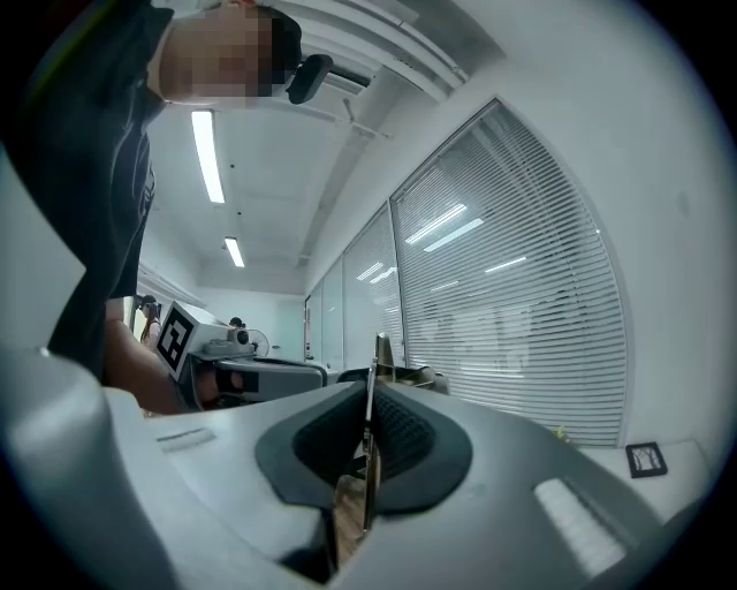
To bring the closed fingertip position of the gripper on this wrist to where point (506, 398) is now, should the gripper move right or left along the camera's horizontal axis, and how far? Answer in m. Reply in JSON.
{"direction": "right", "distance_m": 0.569}

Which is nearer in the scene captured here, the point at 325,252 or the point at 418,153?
the point at 418,153

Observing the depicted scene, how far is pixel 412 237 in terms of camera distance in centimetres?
111.6

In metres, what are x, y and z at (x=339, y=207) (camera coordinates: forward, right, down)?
(2.518, -0.465, -1.311)

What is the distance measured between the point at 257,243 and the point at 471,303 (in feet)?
14.087

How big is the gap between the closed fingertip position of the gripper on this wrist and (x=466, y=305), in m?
0.808

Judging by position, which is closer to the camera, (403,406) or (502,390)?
(403,406)

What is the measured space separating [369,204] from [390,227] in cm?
54.8

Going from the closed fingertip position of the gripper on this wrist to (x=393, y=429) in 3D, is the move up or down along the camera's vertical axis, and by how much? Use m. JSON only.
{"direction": "down", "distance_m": 0.021}

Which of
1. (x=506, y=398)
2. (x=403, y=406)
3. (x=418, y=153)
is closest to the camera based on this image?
(x=403, y=406)

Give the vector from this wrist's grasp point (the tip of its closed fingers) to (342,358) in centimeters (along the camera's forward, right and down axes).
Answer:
(184.8, -30.5, 72.5)

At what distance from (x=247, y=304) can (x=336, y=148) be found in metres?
4.146

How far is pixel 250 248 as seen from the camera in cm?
367.4

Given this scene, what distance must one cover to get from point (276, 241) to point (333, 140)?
2.696 meters

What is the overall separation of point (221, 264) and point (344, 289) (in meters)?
4.110

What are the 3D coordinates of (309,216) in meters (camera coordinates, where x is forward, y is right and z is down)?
(2.784, -1.038, -1.327)

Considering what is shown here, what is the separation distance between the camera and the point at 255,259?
425.1cm

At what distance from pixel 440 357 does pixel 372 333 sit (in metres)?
0.669

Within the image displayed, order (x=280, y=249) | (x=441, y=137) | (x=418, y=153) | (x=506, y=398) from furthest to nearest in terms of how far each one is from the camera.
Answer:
(x=280, y=249) → (x=418, y=153) → (x=441, y=137) → (x=506, y=398)

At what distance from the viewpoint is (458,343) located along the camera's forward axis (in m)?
0.779

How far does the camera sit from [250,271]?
4.149 metres

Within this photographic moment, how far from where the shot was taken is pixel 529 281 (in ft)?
1.731

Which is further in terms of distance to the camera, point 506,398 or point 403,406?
point 506,398

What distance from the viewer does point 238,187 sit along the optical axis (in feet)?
6.601

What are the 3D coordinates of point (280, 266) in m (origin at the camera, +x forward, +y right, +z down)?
(4.545, -2.487, -0.727)

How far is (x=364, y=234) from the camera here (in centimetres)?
171.4

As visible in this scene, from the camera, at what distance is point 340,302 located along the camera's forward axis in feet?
7.122
